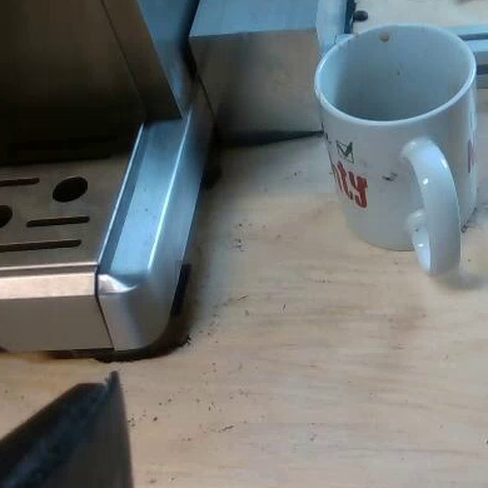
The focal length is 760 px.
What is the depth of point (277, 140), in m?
0.523
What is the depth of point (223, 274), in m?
0.452
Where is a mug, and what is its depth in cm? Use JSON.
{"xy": [379, 180], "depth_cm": 39.6}
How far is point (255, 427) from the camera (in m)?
0.383
